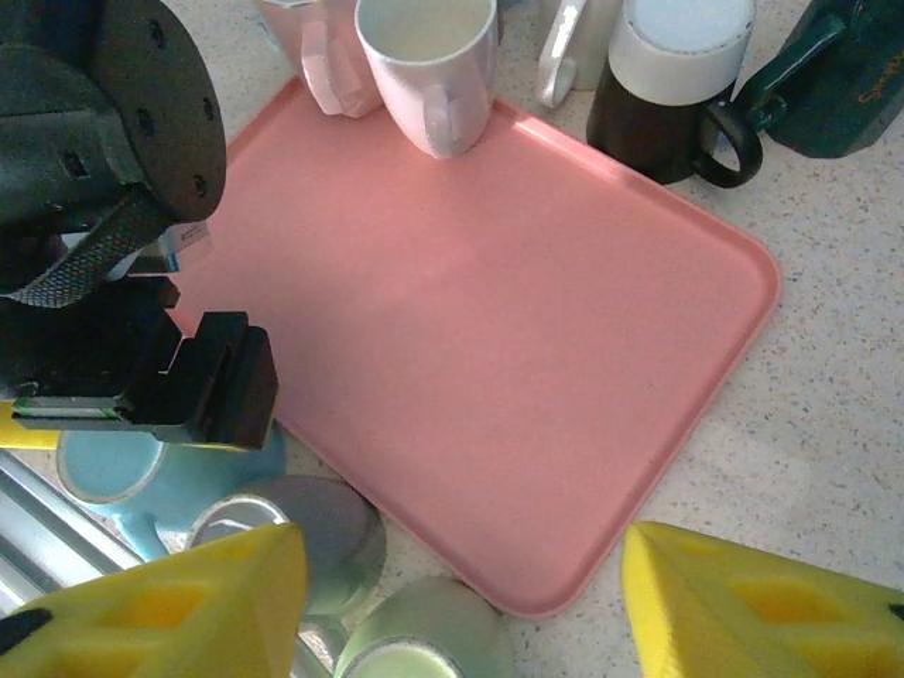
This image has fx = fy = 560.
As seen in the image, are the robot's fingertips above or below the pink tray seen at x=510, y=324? In the image, the robot's fingertips are below the pink tray seen at x=510, y=324.
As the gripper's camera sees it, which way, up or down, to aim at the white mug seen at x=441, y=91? Move up in the image.
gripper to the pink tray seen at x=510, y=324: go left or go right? Easy: right.
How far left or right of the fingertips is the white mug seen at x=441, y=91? My estimate is 1.0 cm left.
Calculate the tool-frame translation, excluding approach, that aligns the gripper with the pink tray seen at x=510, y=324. The gripper should go 3.3 cm right and 7.3 cm down.
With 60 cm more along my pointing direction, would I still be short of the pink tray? no
